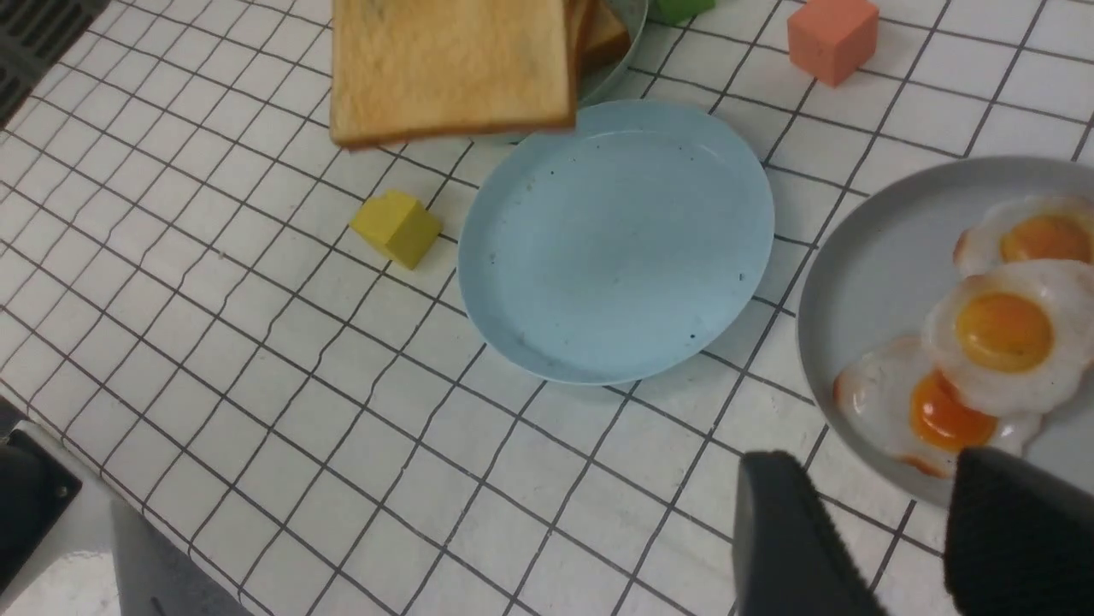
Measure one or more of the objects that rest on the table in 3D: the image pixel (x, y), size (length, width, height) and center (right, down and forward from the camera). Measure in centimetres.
1. light blue plate: [619, 247]; [18.3, 17.3, 1.6]; [3.7, -4.2, 45.9] cm
2. yellow block: [395, 223]; [4.0, 3.7, 3.5]; [-9.6, -5.0, 50.5] cm

